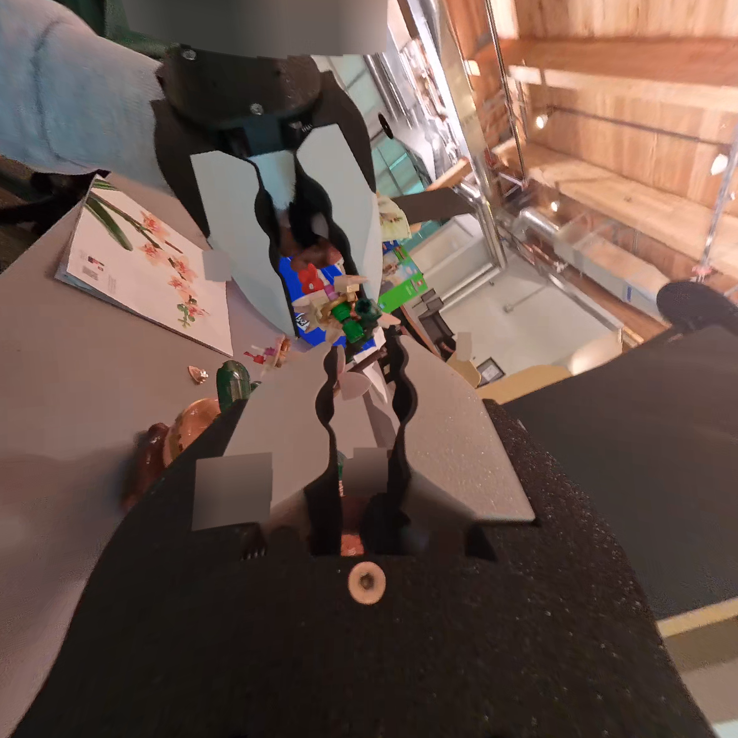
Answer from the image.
**camera to the point at (x=34, y=514) distance pls
[A] 15 in [B] 31 in [C] 7 in [D] 3 in**
[C] 7 in

**How far is the point at (x=66, y=572) from me, looking through this camera?
[A] 2 in [B] 4 in [C] 7 in [D] 1 in**
[C] 7 in

**Which sits in front relative to the camera, the point at (x=79, y=74) or the point at (x=86, y=10)?
[A] the point at (x=79, y=74) [B] the point at (x=86, y=10)**
[A] the point at (x=79, y=74)

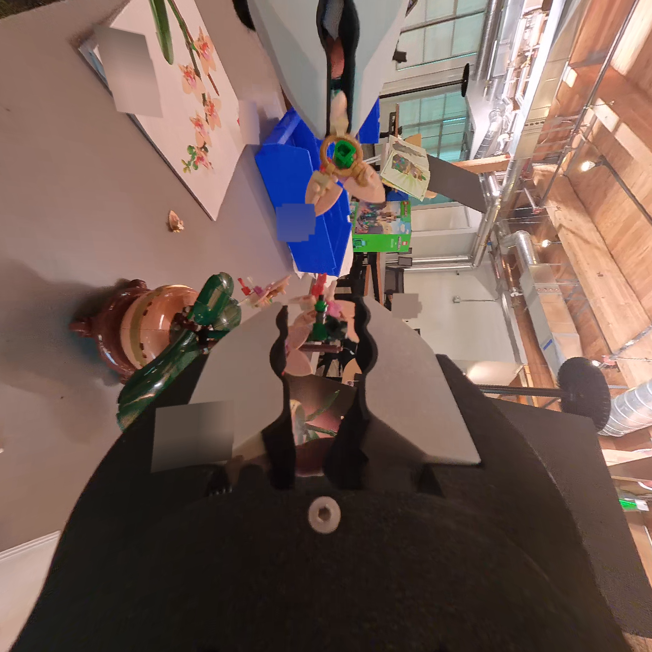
**camera to the point at (x=279, y=372) distance pls
[A] 7 in [B] 4 in [C] 14 in [D] 25 in**
[B] 4 in

**How far is the point at (x=415, y=179) from me, looking through this camera?
[A] 41 in [B] 84 in**
[A] 41 in

**Which sits in front relative to the camera, the point at (x=528, y=50) or the point at (x=649, y=41)?
[A] the point at (x=649, y=41) [B] the point at (x=528, y=50)**
[A] the point at (x=649, y=41)

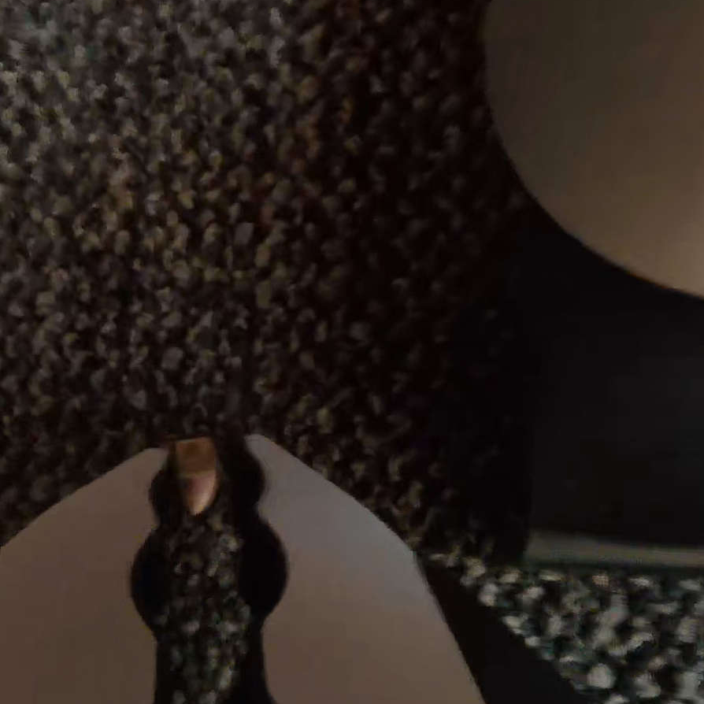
**camera to the point at (x=129, y=119) distance pls
[A] 11 in [B] 7 in [C] 4 in**
[B] 7 in

**How far is the point at (x=308, y=73) from me, looking through this camera?
[A] 3 in [B] 7 in**
[B] 7 in

**Which sits in front relative to the camera, the point at (x=181, y=314) or the point at (x=547, y=413)?
[A] the point at (x=181, y=314) [B] the point at (x=547, y=413)**
[B] the point at (x=547, y=413)

